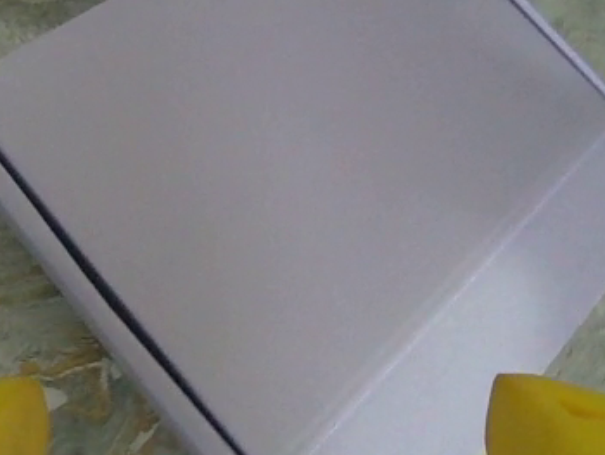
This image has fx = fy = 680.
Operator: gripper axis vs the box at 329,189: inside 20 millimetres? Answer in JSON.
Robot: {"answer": false}
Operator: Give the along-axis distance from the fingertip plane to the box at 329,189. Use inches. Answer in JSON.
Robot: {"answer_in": 4.6}
